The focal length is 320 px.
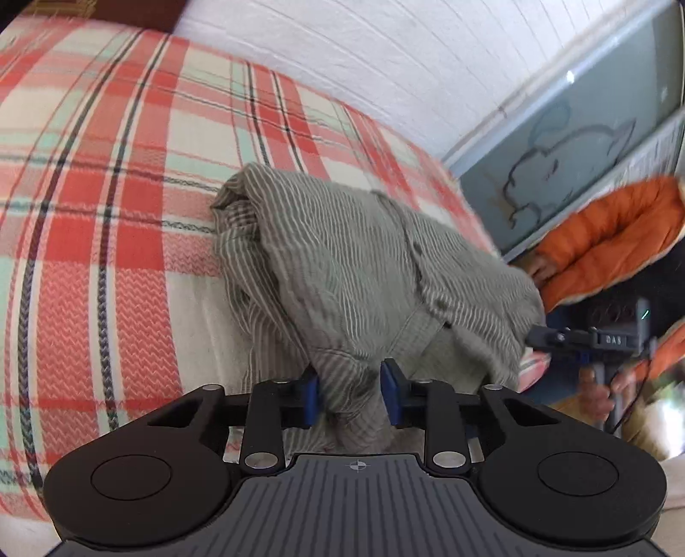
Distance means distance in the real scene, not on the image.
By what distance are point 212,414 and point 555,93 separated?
1071 mm

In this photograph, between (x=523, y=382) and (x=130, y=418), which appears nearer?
(x=130, y=418)

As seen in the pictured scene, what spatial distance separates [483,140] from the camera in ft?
2.699

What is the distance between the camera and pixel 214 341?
0.178m

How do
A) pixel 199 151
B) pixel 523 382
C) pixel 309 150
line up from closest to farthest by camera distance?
pixel 199 151 → pixel 309 150 → pixel 523 382

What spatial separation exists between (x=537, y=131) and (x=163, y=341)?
1137 mm

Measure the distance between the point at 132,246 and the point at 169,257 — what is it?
0.027 metres

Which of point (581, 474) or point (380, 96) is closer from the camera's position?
point (581, 474)

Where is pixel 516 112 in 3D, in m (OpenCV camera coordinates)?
(0.469, -0.519, 0.739)

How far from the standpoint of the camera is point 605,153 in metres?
1.024

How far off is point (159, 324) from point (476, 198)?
114.1cm

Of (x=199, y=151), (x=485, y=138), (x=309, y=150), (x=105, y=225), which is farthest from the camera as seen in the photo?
(x=485, y=138)

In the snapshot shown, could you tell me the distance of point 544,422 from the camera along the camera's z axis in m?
0.071

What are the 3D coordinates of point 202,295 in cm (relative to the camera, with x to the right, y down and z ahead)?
(-9.7, 0.3, 18.8)

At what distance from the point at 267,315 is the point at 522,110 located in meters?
0.952

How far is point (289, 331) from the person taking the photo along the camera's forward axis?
0.497 ft

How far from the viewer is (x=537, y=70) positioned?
2.090ft

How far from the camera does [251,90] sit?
14.97 inches

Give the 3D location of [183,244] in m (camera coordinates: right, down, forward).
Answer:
(-0.117, -0.032, 0.196)

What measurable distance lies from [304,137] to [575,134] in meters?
1.093

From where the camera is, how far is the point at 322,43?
0.485m

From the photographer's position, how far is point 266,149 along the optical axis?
1.070ft

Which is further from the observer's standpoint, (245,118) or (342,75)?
(342,75)
